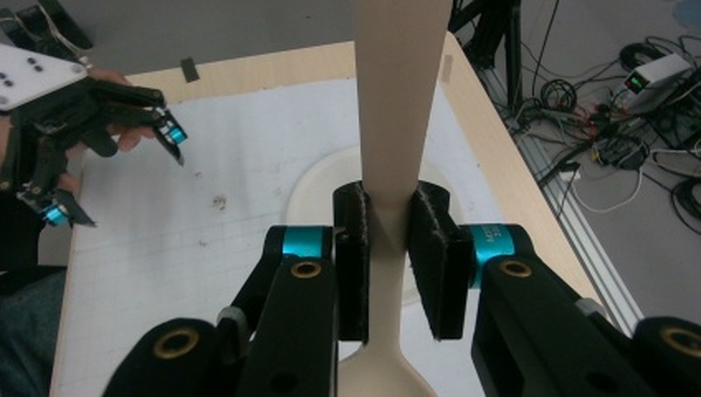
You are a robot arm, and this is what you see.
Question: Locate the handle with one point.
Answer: (397,106)

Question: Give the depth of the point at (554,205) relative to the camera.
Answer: Around 116 centimeters

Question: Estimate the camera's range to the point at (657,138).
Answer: Around 128 centimeters

